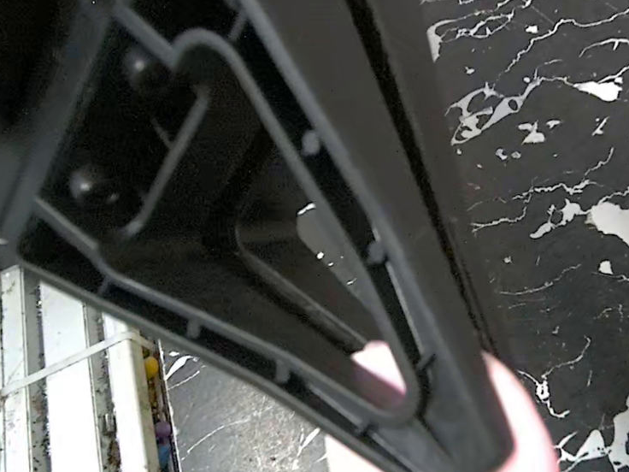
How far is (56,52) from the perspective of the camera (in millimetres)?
92

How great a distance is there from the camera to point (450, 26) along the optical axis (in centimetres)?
31.9

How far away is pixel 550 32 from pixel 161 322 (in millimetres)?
271

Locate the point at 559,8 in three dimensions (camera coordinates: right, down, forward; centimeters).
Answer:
(13.4, -11.8, 29.6)

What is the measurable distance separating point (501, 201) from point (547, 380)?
8.2cm

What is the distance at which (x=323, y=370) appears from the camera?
3.45 inches

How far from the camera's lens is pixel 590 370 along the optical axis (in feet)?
0.69

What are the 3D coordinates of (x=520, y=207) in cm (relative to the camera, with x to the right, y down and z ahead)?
(9.5, -1.2, 25.3)

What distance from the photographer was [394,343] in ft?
0.24

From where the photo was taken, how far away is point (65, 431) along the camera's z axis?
0.952ft

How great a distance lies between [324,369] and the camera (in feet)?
0.29

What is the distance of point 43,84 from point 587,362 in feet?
0.65

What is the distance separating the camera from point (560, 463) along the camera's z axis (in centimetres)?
19.9

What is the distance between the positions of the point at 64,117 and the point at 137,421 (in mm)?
212

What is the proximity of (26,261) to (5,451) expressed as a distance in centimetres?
23.7

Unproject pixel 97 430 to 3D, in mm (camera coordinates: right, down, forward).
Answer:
(-89, 80, 286)

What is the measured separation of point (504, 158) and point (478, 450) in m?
0.22

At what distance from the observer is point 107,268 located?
3.61 inches
